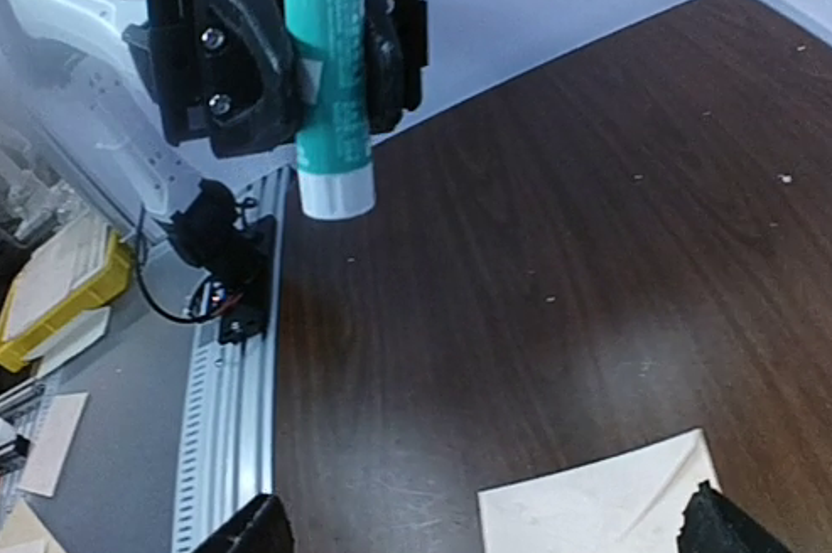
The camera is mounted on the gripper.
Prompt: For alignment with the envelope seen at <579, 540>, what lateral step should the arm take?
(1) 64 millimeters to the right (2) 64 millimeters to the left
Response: (1)

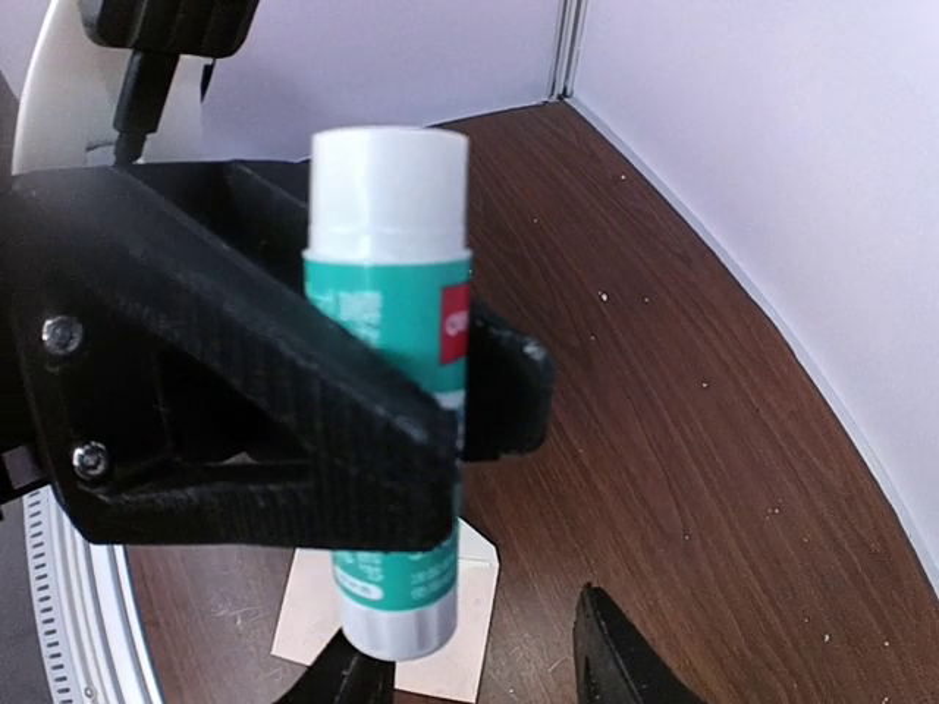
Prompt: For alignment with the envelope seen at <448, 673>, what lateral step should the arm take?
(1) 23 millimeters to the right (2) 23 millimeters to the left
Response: (2)

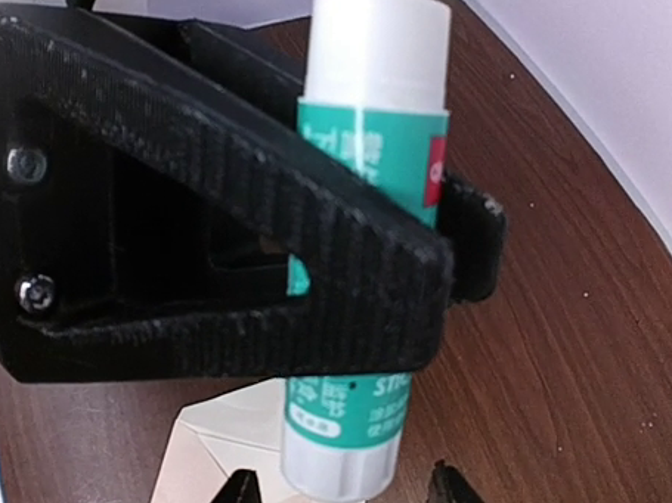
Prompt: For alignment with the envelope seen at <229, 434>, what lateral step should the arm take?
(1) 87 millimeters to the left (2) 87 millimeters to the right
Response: (1)

